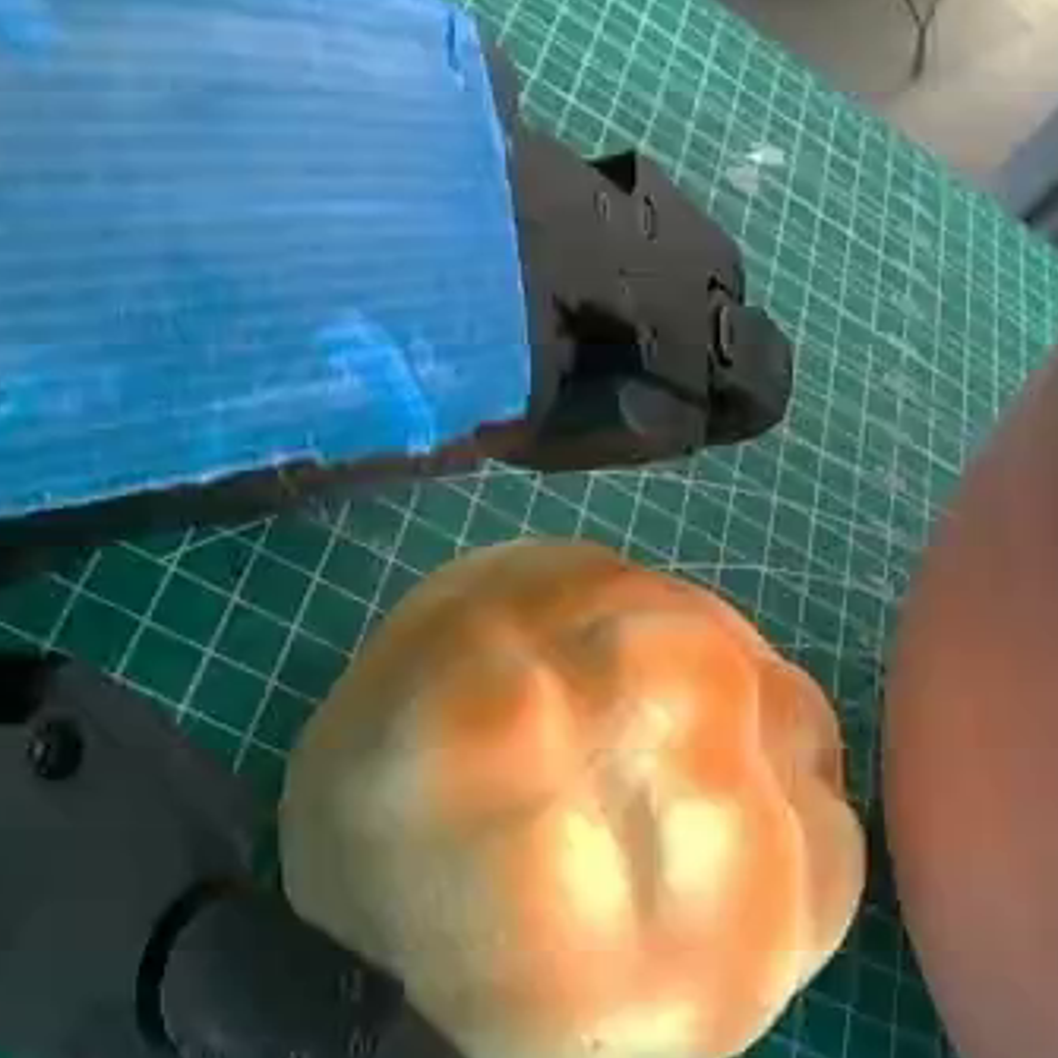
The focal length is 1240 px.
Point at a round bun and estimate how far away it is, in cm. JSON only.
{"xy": [566, 806], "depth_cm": 13.5}
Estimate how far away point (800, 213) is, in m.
0.293
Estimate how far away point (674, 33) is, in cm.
30.1
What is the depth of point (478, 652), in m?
0.143
